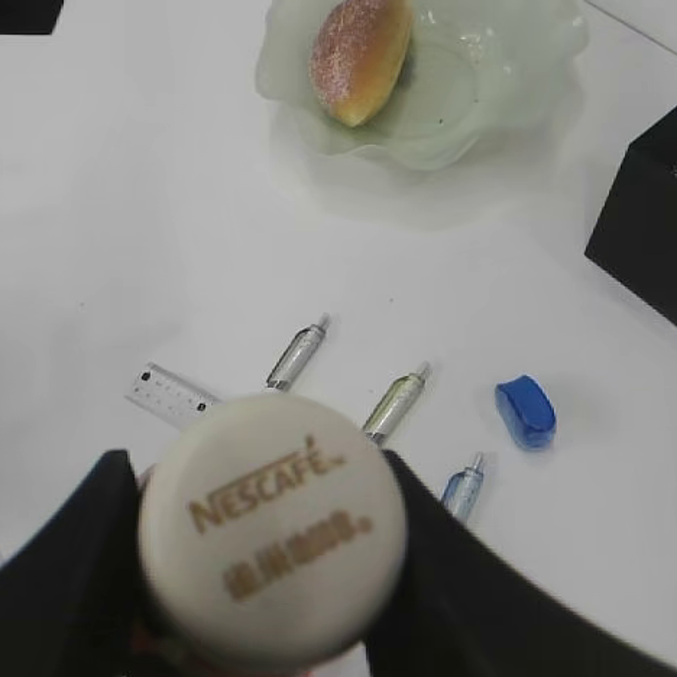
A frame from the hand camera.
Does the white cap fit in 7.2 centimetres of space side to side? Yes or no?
yes
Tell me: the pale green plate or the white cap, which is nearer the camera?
the white cap
